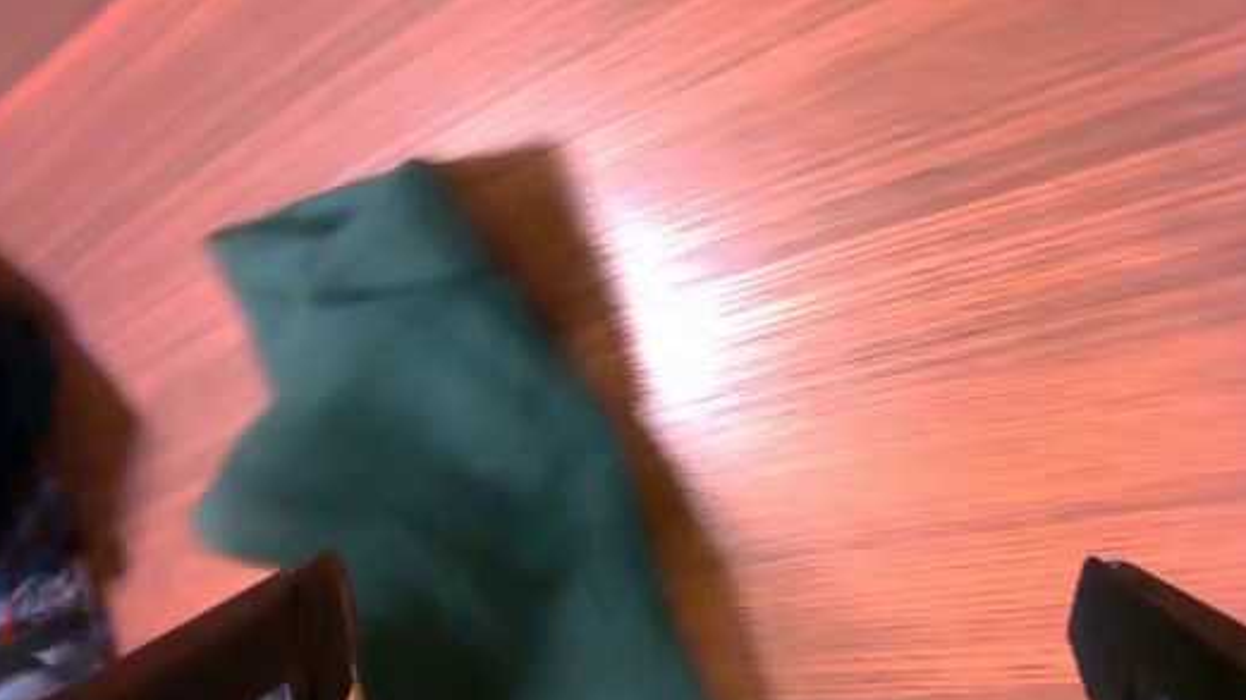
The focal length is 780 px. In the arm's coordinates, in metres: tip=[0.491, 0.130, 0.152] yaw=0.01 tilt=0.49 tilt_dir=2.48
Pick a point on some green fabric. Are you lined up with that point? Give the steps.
Green fabric: pixel (429, 457)
Going straight down, the gripper lands at: (933, 358)
Gap right in the picture ≈ -0.187 m
Gap up in the picture ≈ -0.050 m
Picture right, in the arm's axes = (cos(yaw), sin(yaw)) = (cos(0.01), sin(0.01)) = (1.000, 0.010)
Picture up, in the arm's axes = (-sin(yaw), cos(yaw)) = (-0.010, 1.000)
Move = gap right × picture right + gap up × picture up = -0.187 × (1.000, 0.010) + (-0.050) × (-0.010, 1.000) = (-0.186, -0.052) m
New position = tip + move = (0.491, 0.130) + (-0.186, -0.052) = (0.305, 0.078) m
Distance to move = √((-0.186)² + (-0.052)²) = 0.193 m
Lined up (within 0.02 m)? 0.193 ≥ 0.02, so no
